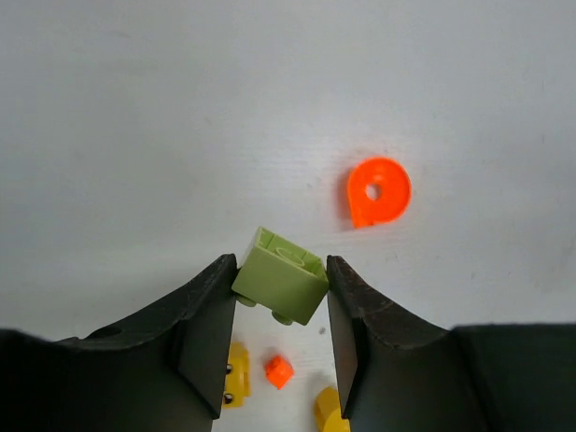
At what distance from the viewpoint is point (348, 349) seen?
0.081 metres

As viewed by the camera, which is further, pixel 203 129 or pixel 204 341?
pixel 203 129

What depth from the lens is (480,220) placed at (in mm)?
290

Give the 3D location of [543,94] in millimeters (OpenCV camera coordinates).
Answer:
(214, -102, 301)

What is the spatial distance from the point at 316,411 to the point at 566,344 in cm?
26.3

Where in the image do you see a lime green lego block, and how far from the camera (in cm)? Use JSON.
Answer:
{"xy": [285, 285], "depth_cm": 13.3}

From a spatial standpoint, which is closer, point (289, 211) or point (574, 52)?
point (289, 211)

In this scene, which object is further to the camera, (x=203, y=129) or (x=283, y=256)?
(x=203, y=129)

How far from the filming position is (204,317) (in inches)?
3.65

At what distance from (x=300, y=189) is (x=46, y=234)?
174 millimetres

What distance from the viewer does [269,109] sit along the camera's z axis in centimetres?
26.7

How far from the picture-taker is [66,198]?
0.245m

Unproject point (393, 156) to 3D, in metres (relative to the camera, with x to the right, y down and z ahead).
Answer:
(0.081, -0.046, 0.280)

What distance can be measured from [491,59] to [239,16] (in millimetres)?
204

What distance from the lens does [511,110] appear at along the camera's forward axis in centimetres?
29.6

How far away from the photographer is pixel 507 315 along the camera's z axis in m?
0.291

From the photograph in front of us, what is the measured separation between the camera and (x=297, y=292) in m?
0.133

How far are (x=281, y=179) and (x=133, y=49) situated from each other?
0.443 ft
